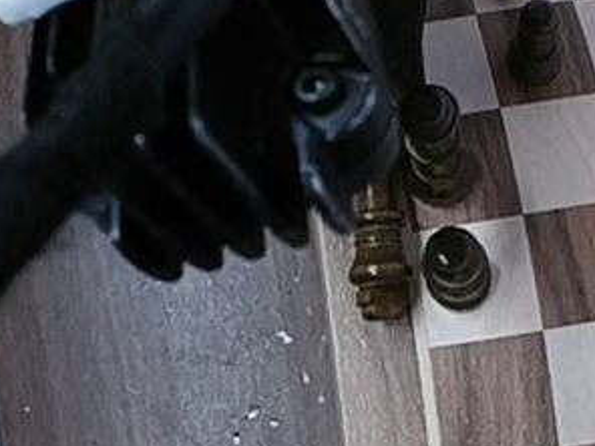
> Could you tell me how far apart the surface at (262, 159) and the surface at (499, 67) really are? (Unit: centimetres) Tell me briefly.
roughly 14 centimetres
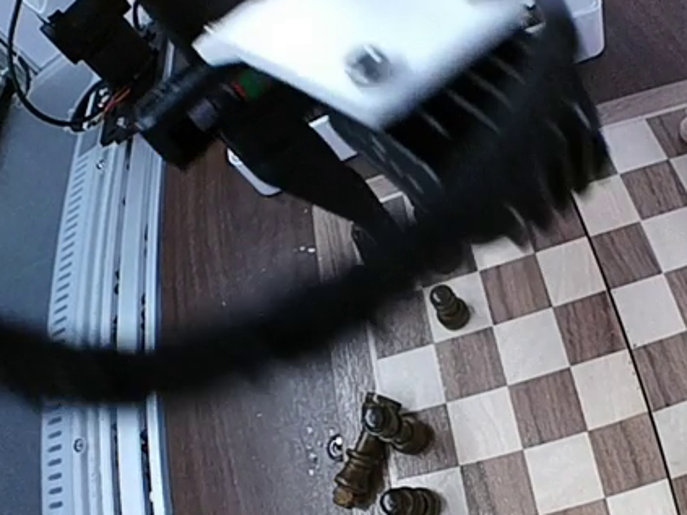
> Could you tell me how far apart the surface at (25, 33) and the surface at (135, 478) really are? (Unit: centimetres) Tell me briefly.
roughly 69 centimetres
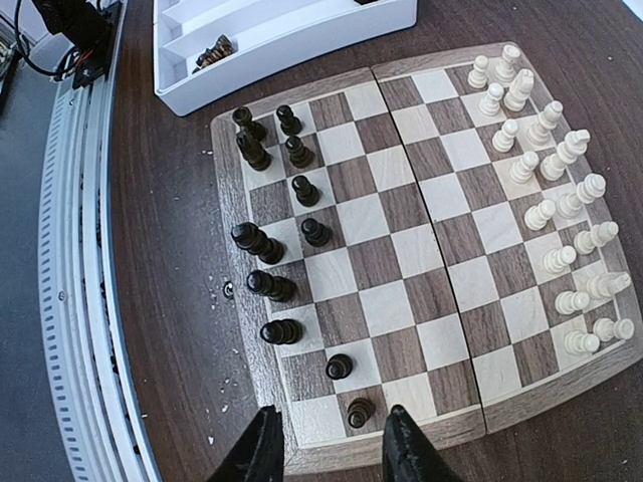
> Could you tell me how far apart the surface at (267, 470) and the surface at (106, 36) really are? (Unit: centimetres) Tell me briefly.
roughly 57 centimetres
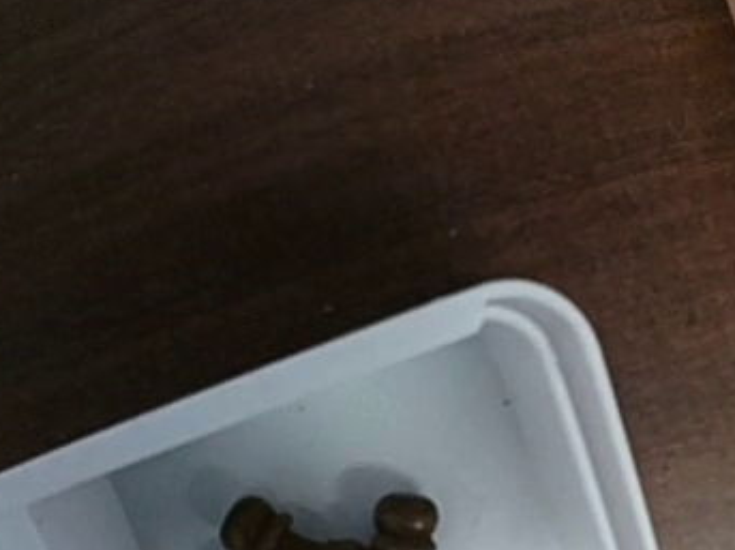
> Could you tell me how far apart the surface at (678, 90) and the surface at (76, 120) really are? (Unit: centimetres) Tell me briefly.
roughly 12 centimetres
